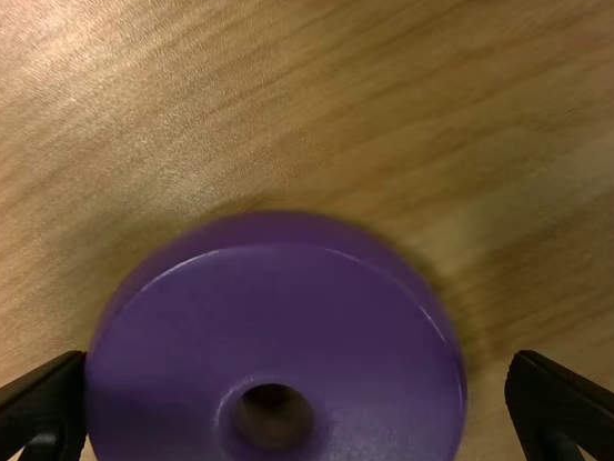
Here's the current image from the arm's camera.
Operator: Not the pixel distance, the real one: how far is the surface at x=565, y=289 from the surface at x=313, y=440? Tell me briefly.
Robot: Looks like 6.5 cm.
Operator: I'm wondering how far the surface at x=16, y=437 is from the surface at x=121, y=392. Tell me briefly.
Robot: Around 2.0 cm, point to point.
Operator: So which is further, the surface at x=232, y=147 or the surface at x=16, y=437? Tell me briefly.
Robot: The surface at x=232, y=147.
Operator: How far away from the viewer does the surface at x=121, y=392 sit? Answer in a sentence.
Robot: Its depth is about 7.9 cm.
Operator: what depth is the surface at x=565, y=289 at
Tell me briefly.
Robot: Close to 9.9 cm.
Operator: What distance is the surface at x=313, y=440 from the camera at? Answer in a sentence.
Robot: Its depth is about 8.5 cm.
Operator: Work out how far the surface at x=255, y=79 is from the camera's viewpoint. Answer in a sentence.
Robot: It's 8.6 cm away.
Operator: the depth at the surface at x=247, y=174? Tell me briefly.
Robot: Close to 9.1 cm.
